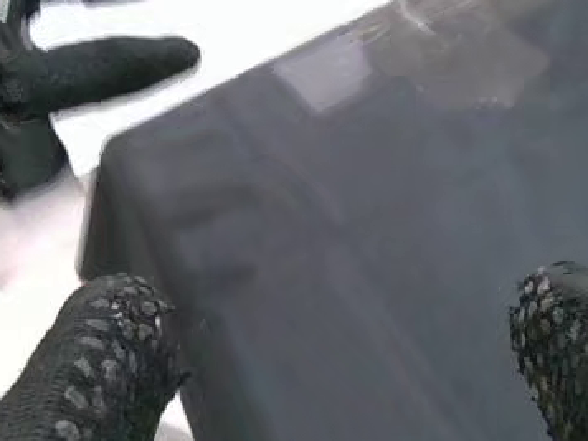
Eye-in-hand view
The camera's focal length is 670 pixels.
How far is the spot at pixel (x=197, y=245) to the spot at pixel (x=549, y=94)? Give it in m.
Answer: Best guess: 0.169 m.
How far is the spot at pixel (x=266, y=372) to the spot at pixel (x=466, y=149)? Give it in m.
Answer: Best guess: 0.131 m.
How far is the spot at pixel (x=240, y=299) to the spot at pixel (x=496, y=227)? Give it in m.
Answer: Best guess: 0.101 m.
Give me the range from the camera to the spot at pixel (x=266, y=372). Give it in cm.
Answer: I'd say 22.8 cm.
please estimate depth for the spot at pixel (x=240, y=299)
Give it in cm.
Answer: Roughly 25.7 cm from the viewpoint.
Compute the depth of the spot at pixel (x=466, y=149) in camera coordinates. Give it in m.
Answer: Estimated at 0.286 m.
